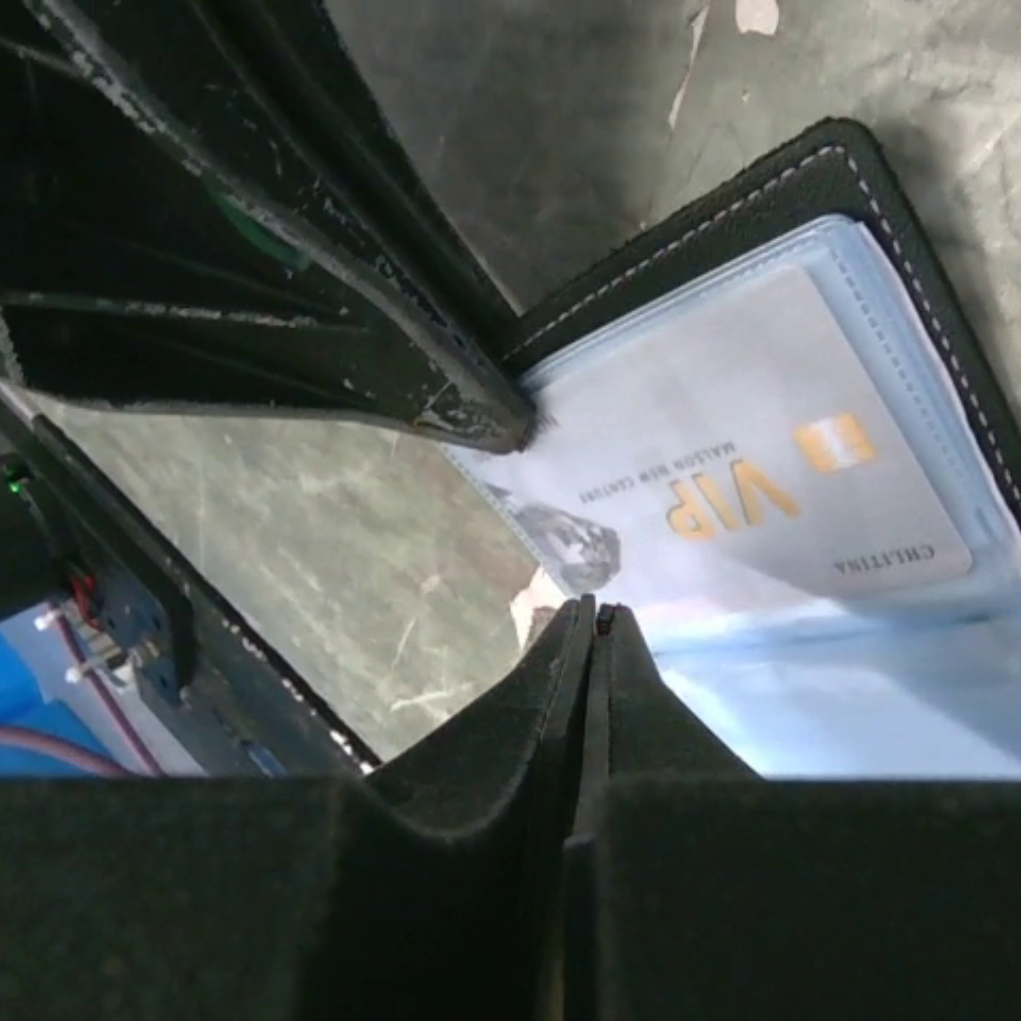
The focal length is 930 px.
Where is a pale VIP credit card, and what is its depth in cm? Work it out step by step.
Position in the image: (717, 490)
Opposite edges: (615, 330), (774, 606)
Span in pixels = √((774 - 615)² + (606 - 330)²) = 319 px
Actual span ≈ 5.6 cm
Distance from the camera = focal length · actual span / span in pixels = 930 · 5.6 / 319 = 16.3 cm
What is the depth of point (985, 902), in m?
0.030
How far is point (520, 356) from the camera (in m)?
0.158
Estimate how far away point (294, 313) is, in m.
0.141
